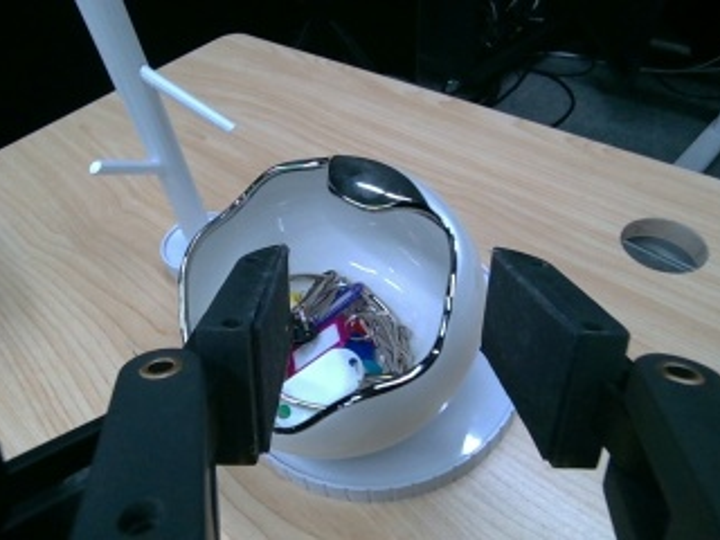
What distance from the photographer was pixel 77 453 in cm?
6.3

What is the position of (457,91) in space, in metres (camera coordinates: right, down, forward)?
(0.318, -0.582, 1.597)

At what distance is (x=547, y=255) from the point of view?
0.319 m

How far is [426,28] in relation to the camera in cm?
150.1

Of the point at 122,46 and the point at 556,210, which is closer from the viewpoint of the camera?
the point at 122,46

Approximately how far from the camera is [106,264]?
0.352m

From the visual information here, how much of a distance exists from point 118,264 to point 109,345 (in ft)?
0.241

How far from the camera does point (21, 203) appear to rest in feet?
1.353

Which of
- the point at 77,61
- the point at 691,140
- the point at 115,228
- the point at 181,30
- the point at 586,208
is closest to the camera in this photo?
the point at 586,208

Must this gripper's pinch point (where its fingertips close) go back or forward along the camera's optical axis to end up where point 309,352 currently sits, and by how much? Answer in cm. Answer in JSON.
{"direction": "forward", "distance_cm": 13.0}

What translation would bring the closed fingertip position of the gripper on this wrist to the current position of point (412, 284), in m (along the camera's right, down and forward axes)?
(0.021, 0.001, 0.145)

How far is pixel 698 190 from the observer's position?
0.345 m

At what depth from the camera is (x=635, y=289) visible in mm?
295

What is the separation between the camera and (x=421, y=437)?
0.231 meters

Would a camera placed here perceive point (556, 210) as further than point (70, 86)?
No

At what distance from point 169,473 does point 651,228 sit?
36.2 cm

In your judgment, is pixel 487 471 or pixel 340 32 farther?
pixel 340 32

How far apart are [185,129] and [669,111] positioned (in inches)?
60.70

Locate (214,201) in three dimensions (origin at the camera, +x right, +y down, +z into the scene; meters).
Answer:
(-0.116, -0.055, 0.389)

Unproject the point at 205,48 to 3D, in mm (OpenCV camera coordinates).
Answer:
(-187, -269, 587)

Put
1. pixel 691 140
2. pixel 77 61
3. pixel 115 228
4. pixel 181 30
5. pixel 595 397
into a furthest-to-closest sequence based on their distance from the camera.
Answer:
pixel 691 140 > pixel 181 30 > pixel 77 61 > pixel 115 228 > pixel 595 397

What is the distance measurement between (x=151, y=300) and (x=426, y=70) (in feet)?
4.939

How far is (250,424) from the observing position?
0.075 meters

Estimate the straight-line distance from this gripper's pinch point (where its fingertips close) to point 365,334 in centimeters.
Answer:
13.5

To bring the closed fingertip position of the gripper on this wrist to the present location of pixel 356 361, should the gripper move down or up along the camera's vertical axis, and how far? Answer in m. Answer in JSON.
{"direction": "down", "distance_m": 0.036}

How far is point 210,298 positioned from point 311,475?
95 millimetres

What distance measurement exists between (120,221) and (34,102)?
0.646 metres
